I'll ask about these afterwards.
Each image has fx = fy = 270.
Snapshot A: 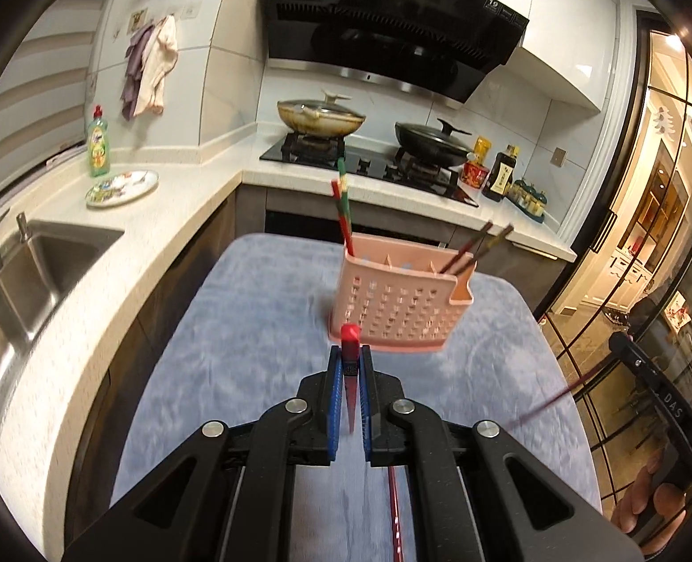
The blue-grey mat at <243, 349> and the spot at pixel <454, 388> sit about 30.0 cm from each other.
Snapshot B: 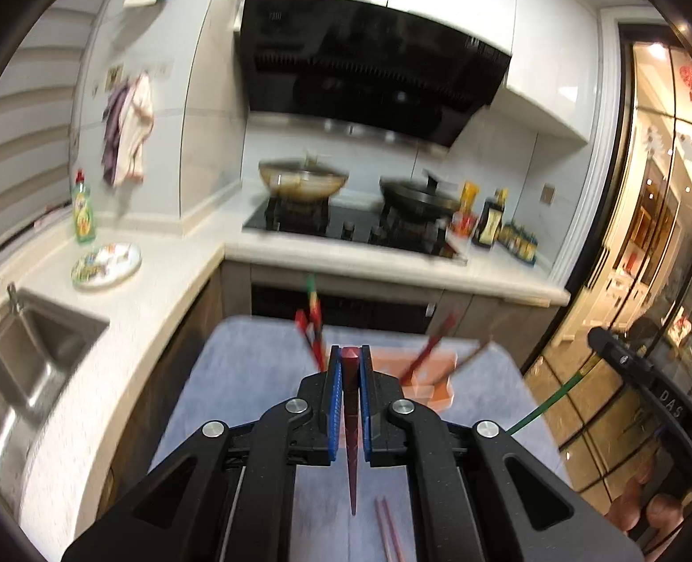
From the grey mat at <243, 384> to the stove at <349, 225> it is 60.3 cm.
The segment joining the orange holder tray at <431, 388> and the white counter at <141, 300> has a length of 52.6 cm.
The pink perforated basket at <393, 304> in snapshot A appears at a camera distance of 33.1 cm.
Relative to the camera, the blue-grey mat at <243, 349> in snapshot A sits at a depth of 34.0 cm.
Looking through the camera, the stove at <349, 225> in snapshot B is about 86.5 cm away.
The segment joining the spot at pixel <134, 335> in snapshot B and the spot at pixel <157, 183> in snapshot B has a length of 46.6 cm.
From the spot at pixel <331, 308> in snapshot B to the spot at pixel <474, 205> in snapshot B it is 95.6 cm.
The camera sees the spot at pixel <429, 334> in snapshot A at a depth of 37.5 cm.
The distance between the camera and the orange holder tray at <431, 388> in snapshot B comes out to 29.5 cm.
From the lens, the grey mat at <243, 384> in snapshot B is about 41.3 cm away.
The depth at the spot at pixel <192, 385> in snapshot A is 27.8 cm.
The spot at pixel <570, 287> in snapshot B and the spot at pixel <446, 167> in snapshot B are 81.5 cm apart.
